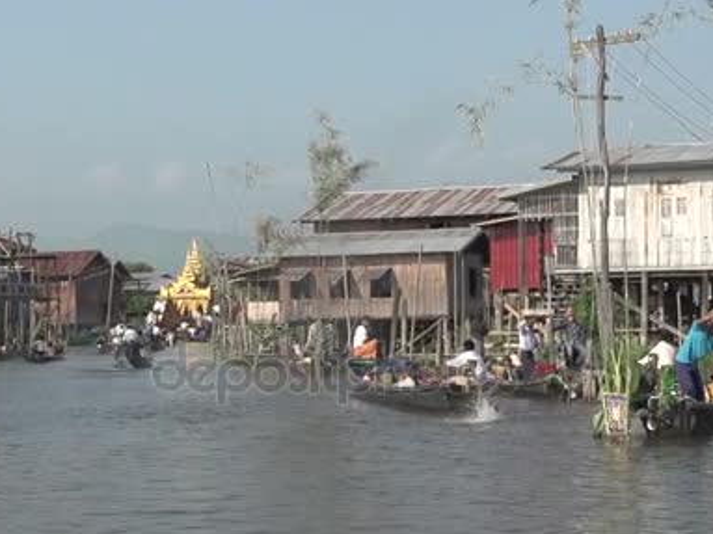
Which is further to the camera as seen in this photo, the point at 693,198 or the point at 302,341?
the point at 302,341

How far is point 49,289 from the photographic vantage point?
65.3 metres

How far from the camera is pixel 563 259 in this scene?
41.2 metres

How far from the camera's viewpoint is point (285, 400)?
1251 inches

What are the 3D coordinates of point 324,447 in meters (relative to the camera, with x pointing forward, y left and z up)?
(21.79, 0.42, -2.40)

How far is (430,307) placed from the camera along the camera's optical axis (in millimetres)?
46571

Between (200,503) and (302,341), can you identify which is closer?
(200,503)

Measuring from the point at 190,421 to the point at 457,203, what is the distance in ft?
87.2

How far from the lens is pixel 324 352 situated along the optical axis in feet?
137

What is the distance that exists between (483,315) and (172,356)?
493 inches

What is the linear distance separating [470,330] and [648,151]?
6.36 meters

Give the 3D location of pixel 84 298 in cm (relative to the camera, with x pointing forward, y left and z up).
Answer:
(7916, 1313, -153)

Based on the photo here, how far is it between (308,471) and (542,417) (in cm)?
740

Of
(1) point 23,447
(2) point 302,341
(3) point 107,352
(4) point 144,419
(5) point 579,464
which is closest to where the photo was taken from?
(5) point 579,464

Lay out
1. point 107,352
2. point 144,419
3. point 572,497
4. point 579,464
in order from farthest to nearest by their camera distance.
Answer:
1. point 107,352
2. point 144,419
3. point 579,464
4. point 572,497

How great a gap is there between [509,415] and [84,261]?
179 feet

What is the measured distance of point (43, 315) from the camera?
6398cm

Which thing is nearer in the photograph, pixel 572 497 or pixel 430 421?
pixel 572 497

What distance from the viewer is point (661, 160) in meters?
38.8

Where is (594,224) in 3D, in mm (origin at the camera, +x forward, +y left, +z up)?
(36254, -5251, 944)

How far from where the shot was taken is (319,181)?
51848 mm

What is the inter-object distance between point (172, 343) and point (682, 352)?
162 feet

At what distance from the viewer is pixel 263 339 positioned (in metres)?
47.7
